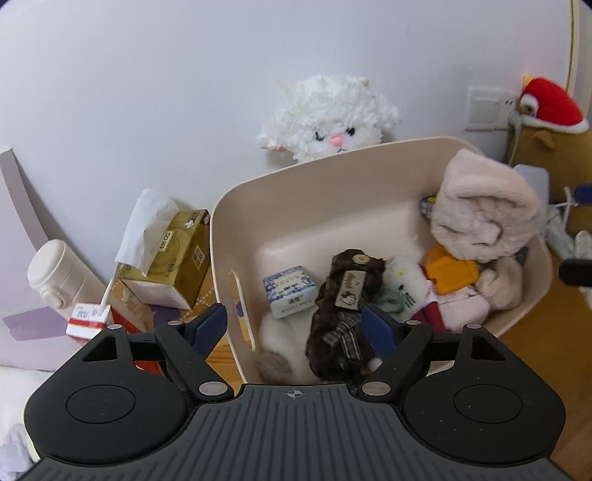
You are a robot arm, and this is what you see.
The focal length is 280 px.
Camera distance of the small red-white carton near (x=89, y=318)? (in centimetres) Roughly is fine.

19 centimetres

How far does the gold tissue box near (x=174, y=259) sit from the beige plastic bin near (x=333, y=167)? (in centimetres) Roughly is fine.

22 centimetres

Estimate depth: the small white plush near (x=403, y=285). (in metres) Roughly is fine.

0.25 metres

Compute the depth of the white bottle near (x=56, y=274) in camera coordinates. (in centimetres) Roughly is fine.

19 centimetres

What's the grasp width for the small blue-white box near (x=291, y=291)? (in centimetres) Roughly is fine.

5 centimetres

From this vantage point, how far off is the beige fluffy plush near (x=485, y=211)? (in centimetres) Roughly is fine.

19 centimetres

